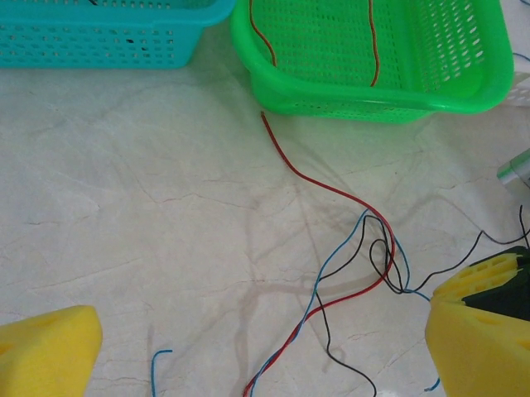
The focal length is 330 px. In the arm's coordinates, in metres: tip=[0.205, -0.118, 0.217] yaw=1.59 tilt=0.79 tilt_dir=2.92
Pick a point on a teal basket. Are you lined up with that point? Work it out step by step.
Teal basket: pixel (45, 33)
Where the gripper would land if lowered vertically: (206, 310)
Error right in the image: about -0.132 m
Error up in the image: about 0.195 m
Image right, in the arm's axes = (cos(yaw), sin(yaw)) = (cos(1.59), sin(1.59)) = (-0.019, 1.000)
Image up, in the arm's axes = (-sin(yaw), cos(yaw)) = (-1.000, -0.019)
Move = error right * image right + error up * image up = -0.132 * (-0.019, 1.000) + 0.195 * (-1.000, -0.019) = (-0.192, -0.136) m
Target = tip + move = (0.205, -0.118) + (-0.192, -0.136) = (0.013, -0.254) m
Length of the move = sqrt((-0.192)^2 + (-0.136)^2) = 0.235 m
Lined up (within 0.02 m)? 0.235 >= 0.02, so no
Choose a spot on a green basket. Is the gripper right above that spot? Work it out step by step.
Green basket: pixel (445, 58)
Where the gripper would land if lowered vertically: (206, 310)
Error right in the image: about 0.242 m
Error up in the image: about 0.257 m
Image right, in the arm's axes = (cos(yaw), sin(yaw)) = (cos(1.59), sin(1.59)) = (-0.019, 1.000)
Image up, in the arm's axes = (-sin(yaw), cos(yaw)) = (-1.000, -0.019)
Move = error right * image right + error up * image up = 0.242 * (-0.019, 1.000) + 0.257 * (-1.000, -0.019) = (-0.262, 0.237) m
Target = tip + move = (0.205, -0.118) + (-0.262, 0.237) = (-0.057, 0.119) m
Length of the move = sqrt((-0.262)^2 + 0.237^2) = 0.353 m
Lined up (within 0.02 m)? 0.353 >= 0.02, so no
